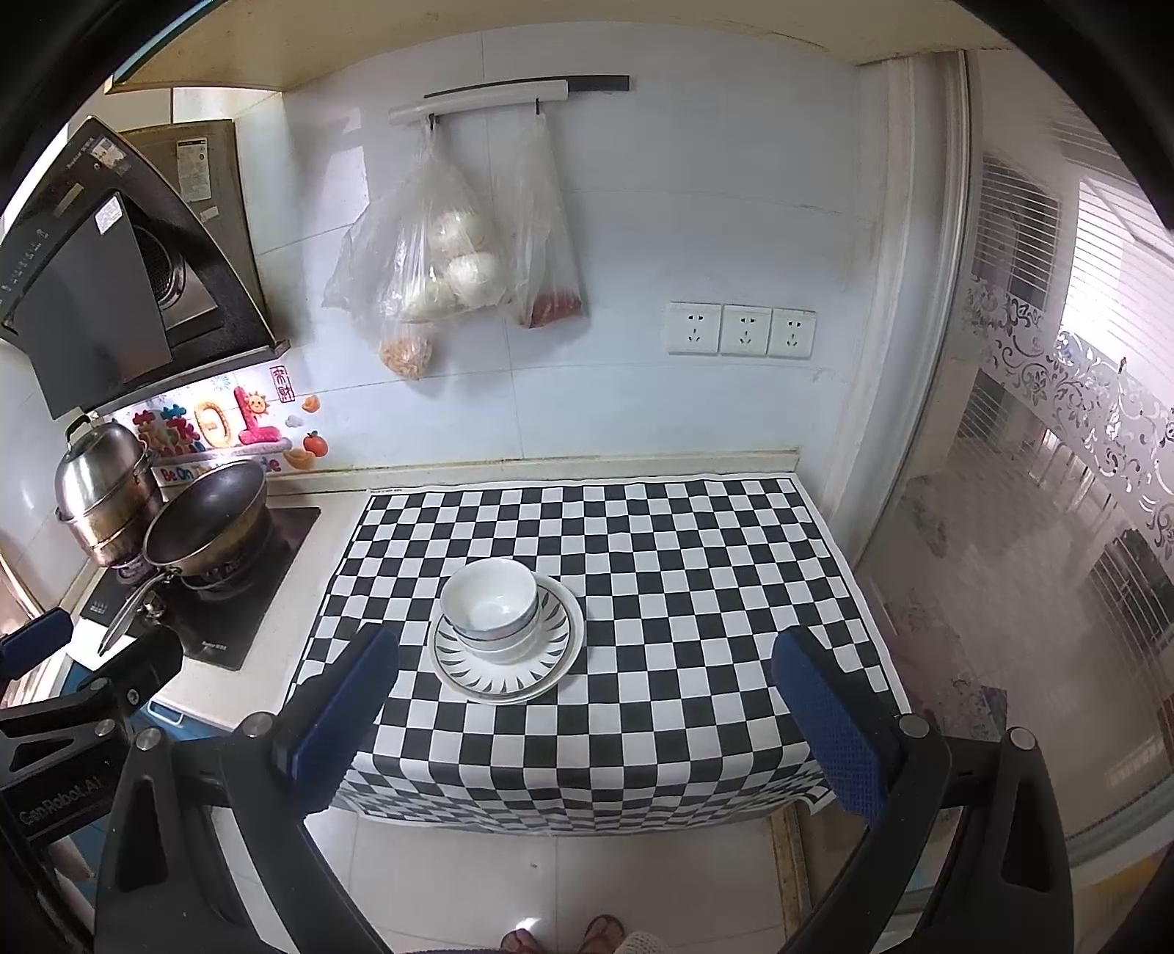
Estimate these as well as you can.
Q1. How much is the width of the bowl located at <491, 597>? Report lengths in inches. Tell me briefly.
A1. The bowl located at <491, 597> has a width of 4.6 in.

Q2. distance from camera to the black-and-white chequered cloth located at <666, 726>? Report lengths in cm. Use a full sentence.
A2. Looking through the camera, the black-and-white chequered cloth located at <666, 726> is about 50.0 cm away.

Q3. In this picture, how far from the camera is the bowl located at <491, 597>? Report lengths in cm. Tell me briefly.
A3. The bowl located at <491, 597> sits 56.4 cm from the camera.

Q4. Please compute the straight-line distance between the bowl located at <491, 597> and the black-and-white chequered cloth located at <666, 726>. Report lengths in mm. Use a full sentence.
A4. A straight line from the bowl located at <491, 597> to the black-and-white chequered cloth located at <666, 726> would be 276 mm long.

